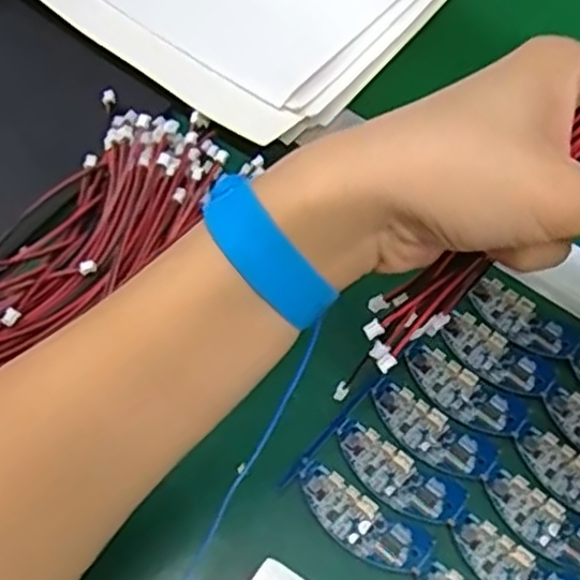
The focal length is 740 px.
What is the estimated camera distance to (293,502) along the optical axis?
1.090 feet

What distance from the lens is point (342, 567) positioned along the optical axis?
12.61 inches

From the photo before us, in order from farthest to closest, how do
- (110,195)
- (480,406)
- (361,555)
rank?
1. (110,195)
2. (480,406)
3. (361,555)

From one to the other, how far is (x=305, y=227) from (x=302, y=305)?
0.030 m

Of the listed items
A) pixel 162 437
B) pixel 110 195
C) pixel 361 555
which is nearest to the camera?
pixel 162 437

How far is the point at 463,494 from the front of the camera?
0.329m

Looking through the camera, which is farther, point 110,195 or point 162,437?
point 110,195

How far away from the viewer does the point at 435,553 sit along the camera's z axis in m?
0.316

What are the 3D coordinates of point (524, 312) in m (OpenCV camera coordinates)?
(0.120, 0.012, 0.370)

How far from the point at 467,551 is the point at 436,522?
0.059 ft

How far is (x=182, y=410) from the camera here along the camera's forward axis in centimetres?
24.7

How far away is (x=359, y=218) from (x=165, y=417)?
90mm

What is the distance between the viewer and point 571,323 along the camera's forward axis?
371 millimetres

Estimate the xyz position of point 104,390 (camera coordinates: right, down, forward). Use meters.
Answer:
(-0.058, 0.032, 0.237)

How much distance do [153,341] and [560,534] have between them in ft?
0.670

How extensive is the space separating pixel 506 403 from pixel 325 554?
11.1 cm

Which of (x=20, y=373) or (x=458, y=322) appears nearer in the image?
(x=20, y=373)

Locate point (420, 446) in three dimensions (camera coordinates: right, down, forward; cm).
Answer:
(6.1, 7.3, 33.9)

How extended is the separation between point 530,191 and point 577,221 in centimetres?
1.9

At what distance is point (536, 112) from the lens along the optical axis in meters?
0.233

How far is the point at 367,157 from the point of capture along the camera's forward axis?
9.00 inches

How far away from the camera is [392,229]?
24.0cm

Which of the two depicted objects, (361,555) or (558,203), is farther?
(361,555)
